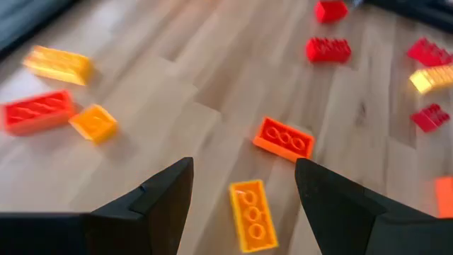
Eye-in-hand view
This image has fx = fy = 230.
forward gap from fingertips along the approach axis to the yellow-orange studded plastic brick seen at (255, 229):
7.9 cm
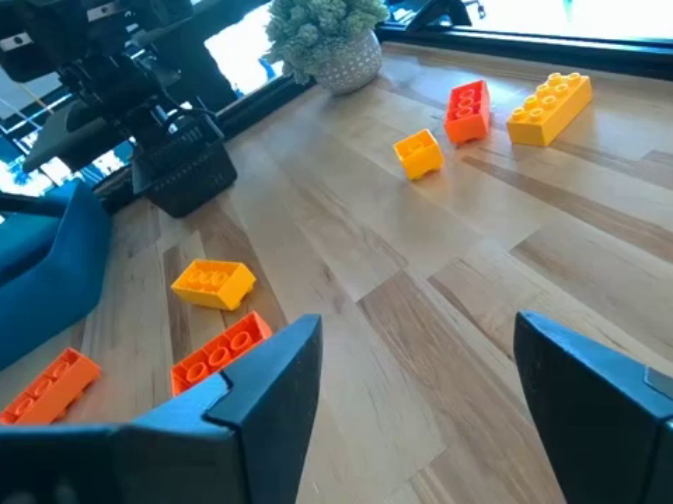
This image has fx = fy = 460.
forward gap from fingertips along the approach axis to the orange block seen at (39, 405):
17.0 cm
